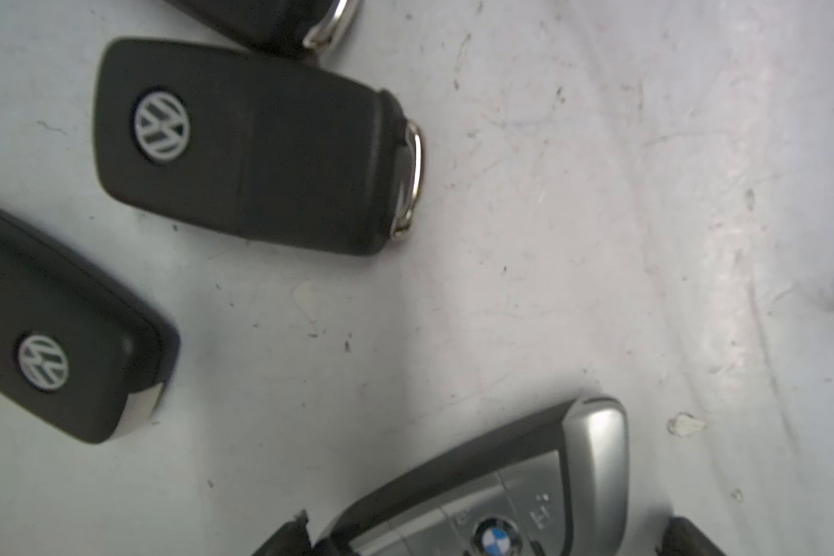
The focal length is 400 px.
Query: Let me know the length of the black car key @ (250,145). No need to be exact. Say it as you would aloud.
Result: sixty-six millimetres
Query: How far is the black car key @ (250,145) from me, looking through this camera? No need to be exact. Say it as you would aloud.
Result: seventy-six millimetres
